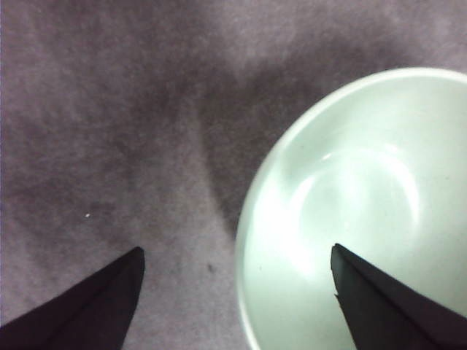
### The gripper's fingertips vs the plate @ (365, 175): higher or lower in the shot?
lower

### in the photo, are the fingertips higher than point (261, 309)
yes

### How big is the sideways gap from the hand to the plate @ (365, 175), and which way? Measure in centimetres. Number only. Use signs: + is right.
6.2

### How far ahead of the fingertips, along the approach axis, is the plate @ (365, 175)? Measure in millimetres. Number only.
49

